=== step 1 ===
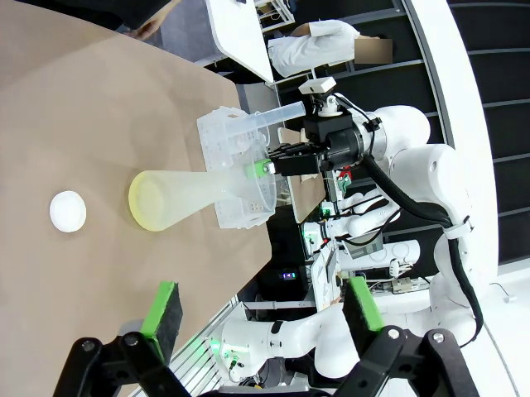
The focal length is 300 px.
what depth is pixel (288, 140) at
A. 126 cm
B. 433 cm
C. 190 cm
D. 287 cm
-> C. 190 cm
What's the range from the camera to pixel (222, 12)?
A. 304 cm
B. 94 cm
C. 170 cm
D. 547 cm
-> B. 94 cm
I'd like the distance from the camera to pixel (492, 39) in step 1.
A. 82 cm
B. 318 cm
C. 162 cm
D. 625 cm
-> B. 318 cm
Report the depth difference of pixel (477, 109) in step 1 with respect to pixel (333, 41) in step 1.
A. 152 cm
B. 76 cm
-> A. 152 cm
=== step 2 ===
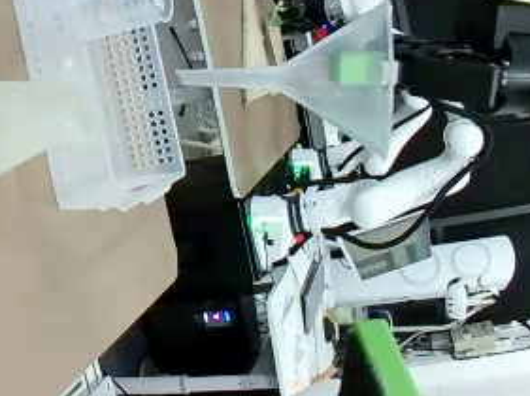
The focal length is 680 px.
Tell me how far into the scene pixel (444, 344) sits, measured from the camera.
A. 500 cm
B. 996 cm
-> A. 500 cm
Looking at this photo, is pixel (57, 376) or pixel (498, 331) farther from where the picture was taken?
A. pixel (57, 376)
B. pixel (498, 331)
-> B. pixel (498, 331)
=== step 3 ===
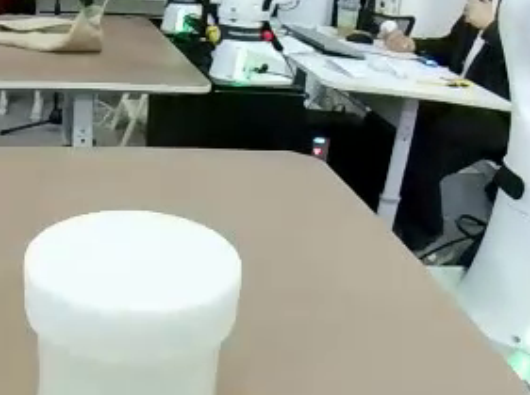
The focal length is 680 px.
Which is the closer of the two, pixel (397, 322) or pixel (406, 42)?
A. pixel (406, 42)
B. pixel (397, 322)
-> B. pixel (397, 322)
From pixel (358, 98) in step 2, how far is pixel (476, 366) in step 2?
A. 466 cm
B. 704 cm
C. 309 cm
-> A. 466 cm
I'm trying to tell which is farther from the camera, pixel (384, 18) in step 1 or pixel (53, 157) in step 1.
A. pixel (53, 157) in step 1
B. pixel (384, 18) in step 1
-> B. pixel (384, 18) in step 1
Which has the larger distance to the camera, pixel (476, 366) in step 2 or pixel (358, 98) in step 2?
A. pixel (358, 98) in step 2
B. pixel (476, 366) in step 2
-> B. pixel (476, 366) in step 2
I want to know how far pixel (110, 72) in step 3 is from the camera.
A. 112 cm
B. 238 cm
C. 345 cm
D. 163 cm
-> D. 163 cm
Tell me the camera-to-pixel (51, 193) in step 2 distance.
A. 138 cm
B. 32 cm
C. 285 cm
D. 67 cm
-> D. 67 cm
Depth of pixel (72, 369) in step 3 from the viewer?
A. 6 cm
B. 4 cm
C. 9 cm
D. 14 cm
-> D. 14 cm
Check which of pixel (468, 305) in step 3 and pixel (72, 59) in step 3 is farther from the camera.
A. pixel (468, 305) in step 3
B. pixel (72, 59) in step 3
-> B. pixel (72, 59) in step 3
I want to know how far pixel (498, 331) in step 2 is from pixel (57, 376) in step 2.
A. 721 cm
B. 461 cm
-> B. 461 cm
